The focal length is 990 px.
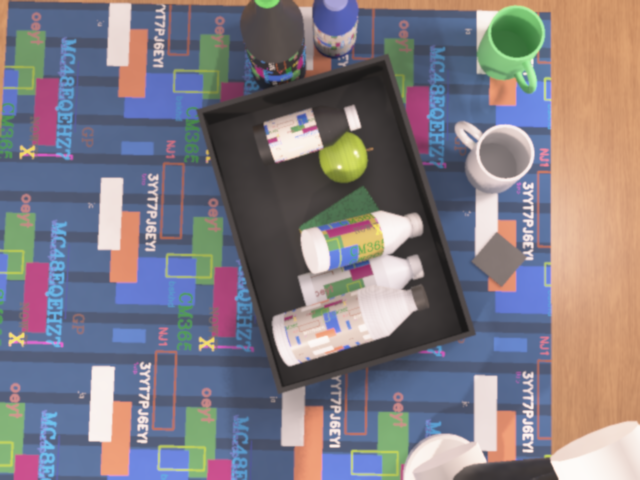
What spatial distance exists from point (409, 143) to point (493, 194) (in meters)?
0.145

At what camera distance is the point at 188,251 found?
1342 mm

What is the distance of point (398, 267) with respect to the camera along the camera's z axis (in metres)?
1.277

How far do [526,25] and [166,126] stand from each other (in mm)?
503

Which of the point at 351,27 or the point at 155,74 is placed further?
the point at 155,74

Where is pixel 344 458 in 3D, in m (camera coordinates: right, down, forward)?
(0.032, 0.288, 1.311)

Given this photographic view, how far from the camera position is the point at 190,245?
4.405 feet

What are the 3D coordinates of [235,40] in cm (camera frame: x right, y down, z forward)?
(-11.7, -27.5, 137.3)

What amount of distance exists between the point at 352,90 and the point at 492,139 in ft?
0.661

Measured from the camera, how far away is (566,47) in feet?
7.141

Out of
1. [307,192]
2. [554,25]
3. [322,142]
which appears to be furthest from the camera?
[554,25]

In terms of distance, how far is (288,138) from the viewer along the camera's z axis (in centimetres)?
125.2

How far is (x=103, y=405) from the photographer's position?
1.320 meters

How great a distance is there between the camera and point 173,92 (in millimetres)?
1366

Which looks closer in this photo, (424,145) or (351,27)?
(351,27)

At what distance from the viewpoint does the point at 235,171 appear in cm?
135.0

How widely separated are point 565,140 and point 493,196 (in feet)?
2.865
